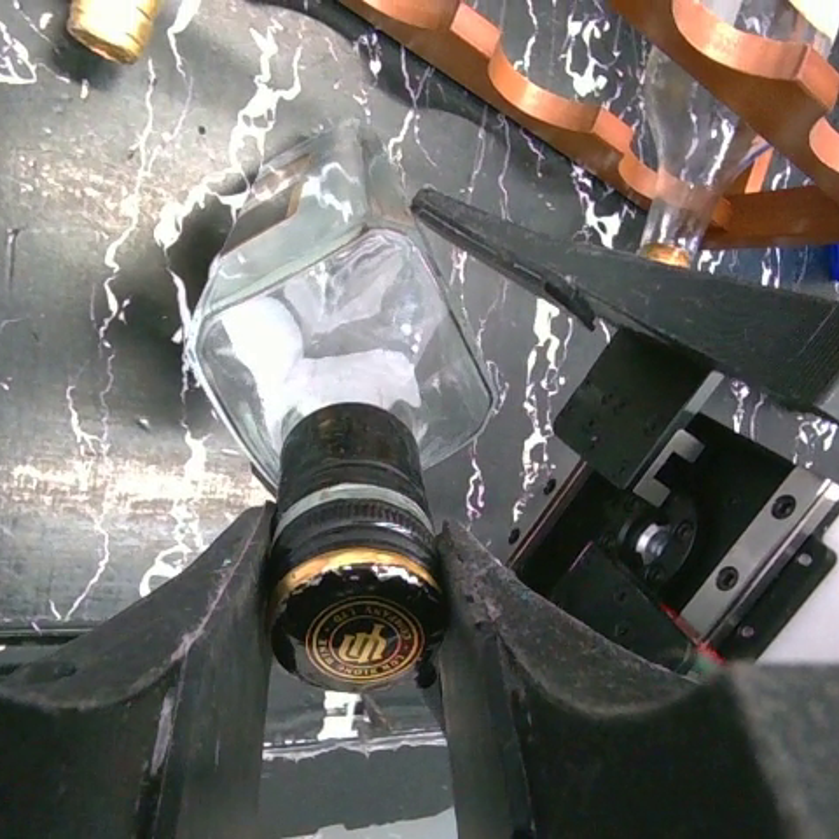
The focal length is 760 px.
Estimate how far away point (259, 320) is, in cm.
17.4
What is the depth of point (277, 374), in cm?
17.6
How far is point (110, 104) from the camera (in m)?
0.32
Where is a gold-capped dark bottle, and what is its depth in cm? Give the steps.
Position in the image: (357, 612)
Endpoints: (268, 562), (431, 533)
Span in pixels = √((431 − 268)² + (562 − 533)²) = 166 px
Physical span ≈ 2.7 cm
Depth = focal length × physical span / span in pixels = 760 × 2.7 / 166 = 12.4 cm
